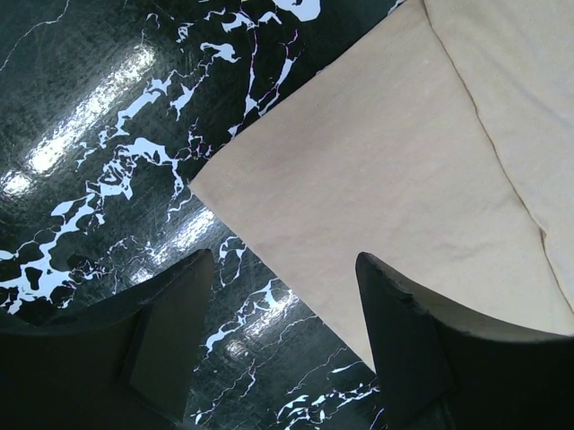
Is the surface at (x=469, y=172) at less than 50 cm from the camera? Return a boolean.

true

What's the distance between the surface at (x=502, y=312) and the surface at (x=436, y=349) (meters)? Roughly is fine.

I get 0.32 m.

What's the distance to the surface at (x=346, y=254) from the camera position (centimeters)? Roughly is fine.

Close to 28 cm.

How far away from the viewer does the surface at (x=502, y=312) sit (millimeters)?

333 mm, roughly.

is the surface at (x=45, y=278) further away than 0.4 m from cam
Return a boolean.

false

